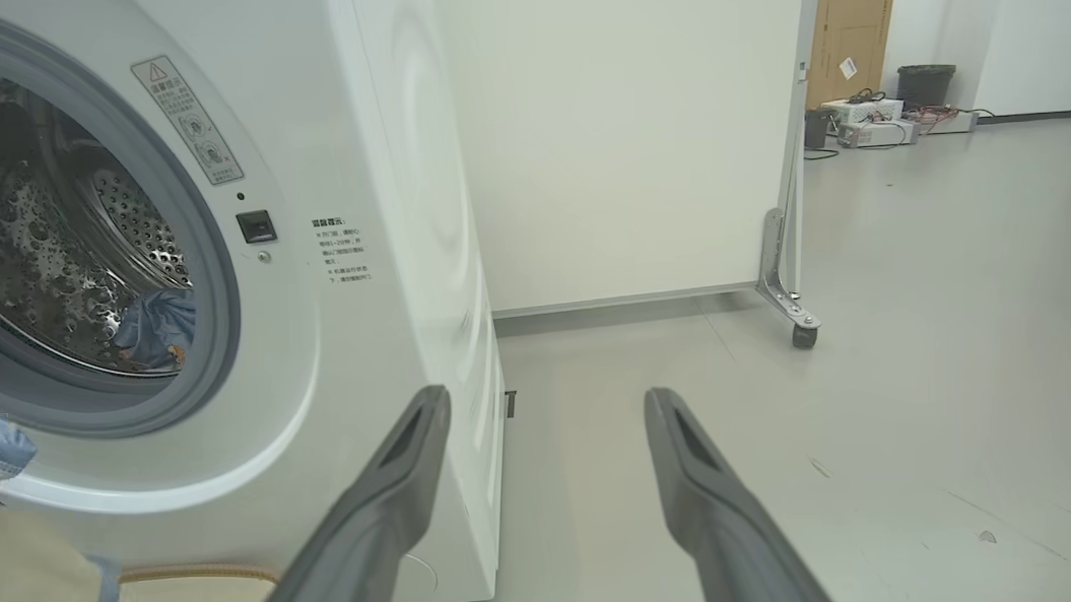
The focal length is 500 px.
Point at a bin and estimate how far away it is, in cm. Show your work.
Pixel: (925, 81)
Edge pixels: (897, 86), (948, 86)
Span in pixels = 948 - 897 = 51 px
Physical span ≈ 26.7 cm
Distance = focal length * physical span / span in pixels = 500 * 26.7 / 51 = 261.8 cm
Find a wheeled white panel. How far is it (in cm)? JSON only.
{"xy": [619, 143], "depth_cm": 92.5}
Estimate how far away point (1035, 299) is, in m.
1.023
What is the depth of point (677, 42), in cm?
84.6
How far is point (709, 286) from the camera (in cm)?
108.9
